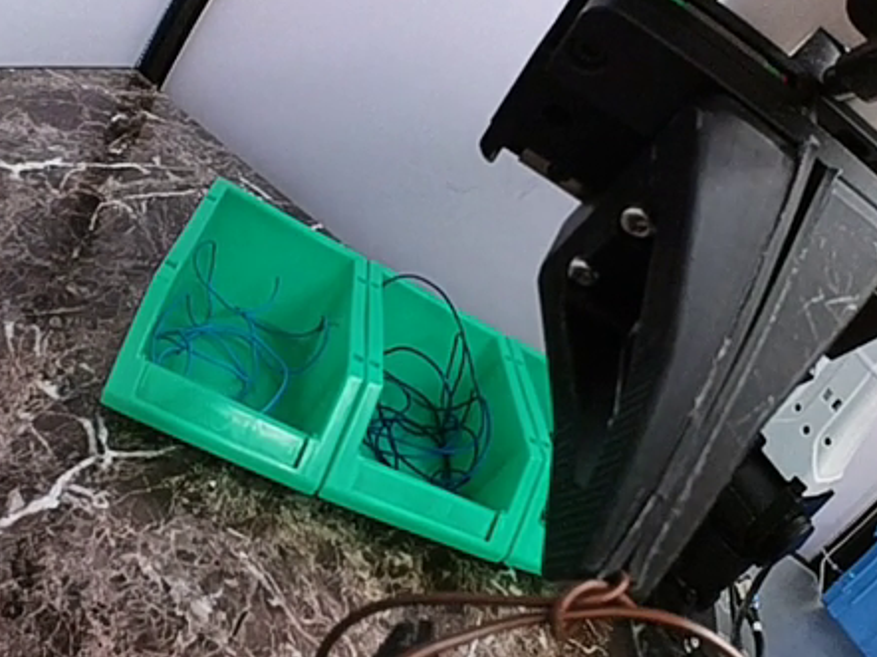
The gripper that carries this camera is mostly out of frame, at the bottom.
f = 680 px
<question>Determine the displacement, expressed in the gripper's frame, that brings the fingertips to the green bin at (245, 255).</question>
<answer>left 7.2 in / down 2.8 in / forward 13.5 in</answer>
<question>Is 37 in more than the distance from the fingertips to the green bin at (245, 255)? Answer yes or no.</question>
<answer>yes</answer>
